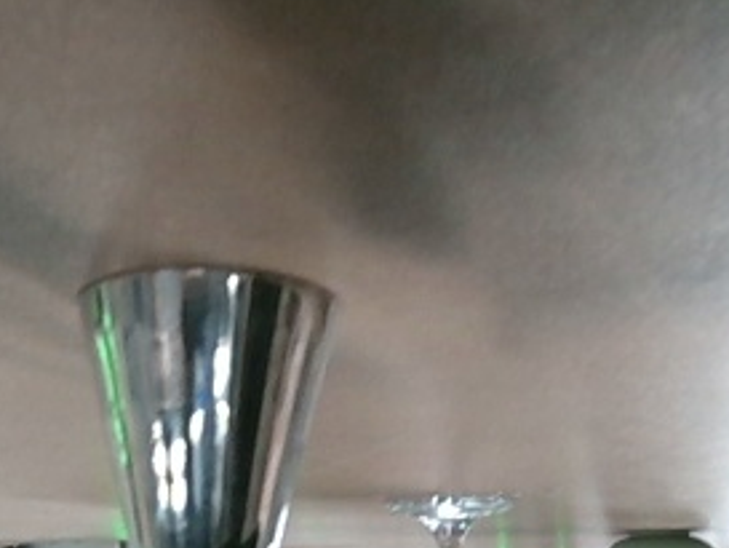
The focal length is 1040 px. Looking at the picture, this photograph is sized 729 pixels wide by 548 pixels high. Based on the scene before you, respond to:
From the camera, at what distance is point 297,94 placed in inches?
3.68

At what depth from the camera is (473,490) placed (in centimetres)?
49.0

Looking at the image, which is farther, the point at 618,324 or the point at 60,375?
the point at 60,375

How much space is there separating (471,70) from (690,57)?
18mm

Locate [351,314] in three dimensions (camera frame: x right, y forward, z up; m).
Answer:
(-0.002, 0.168, -0.006)

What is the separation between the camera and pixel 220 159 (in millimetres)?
106

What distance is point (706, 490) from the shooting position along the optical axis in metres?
0.511

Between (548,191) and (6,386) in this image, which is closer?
(548,191)

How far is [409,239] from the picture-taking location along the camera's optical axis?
0.436 feet

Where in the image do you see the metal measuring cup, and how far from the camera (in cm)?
[206, 407], 14.2 cm

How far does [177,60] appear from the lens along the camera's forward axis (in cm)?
8.6

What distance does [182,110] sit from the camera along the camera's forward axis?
0.096 meters

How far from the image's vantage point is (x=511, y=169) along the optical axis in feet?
0.366

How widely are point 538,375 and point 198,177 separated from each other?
128mm

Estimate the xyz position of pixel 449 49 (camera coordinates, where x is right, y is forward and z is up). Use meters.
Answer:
(0.007, 0.086, 0.019)

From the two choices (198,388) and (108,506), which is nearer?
(198,388)

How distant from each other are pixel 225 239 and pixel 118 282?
0.075 ft

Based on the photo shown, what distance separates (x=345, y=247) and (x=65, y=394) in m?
0.121
